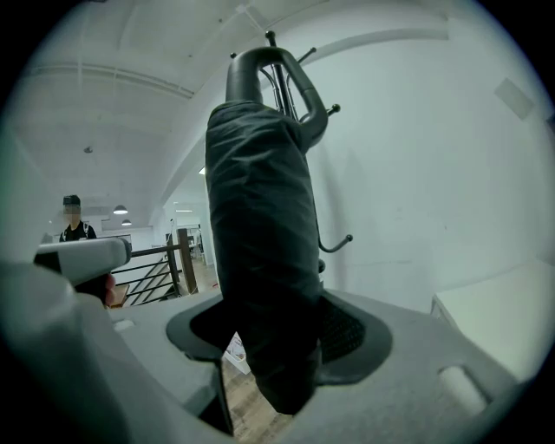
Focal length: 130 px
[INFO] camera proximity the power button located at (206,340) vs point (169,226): Can't see any power button
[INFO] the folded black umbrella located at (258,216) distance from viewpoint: 7 centimetres
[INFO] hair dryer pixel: Not in the image
